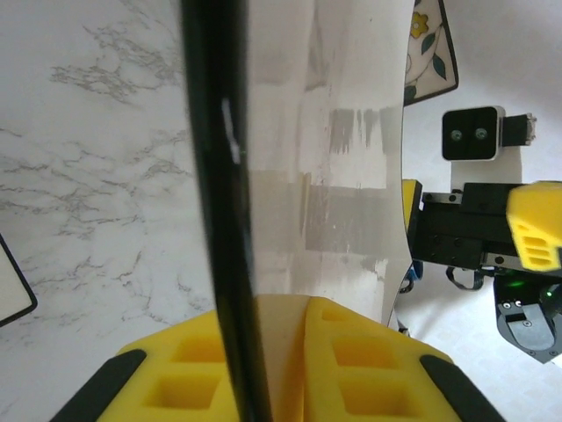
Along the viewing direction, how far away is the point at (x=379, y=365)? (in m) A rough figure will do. about 0.07 m
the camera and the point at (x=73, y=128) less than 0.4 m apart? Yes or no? yes
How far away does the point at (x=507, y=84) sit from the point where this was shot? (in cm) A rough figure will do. about 60 cm
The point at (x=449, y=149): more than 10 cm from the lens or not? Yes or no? yes
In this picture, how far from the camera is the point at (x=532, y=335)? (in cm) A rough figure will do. about 31 cm
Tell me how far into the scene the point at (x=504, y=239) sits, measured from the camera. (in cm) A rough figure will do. about 25 cm
